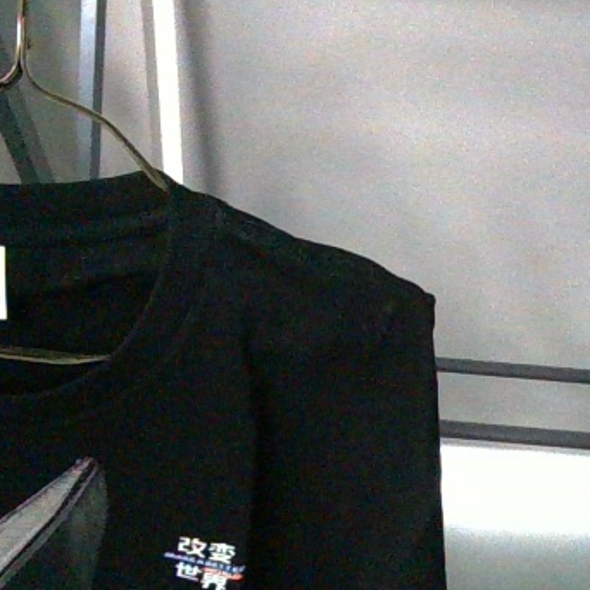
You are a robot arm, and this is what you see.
Tell me how much farther the gripper must advance to line up with the T-shirt at pixel 283,456. I need it in m. No need to be exact. Digits only.
Answer:
0.19
Does the T-shirt at pixel 283,456 appear on the left or right relative to the tool tip?
Answer:
left
